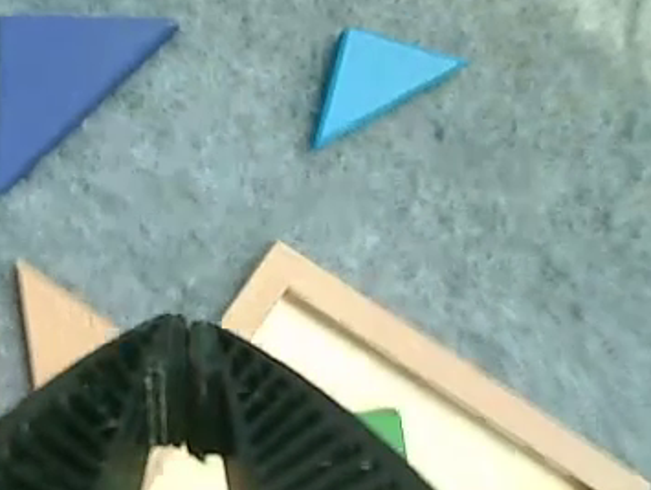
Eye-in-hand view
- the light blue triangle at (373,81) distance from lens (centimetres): 21.6
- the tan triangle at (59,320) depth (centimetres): 20.9
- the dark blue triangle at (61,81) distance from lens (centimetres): 20.6
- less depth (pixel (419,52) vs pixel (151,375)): pixel (151,375)
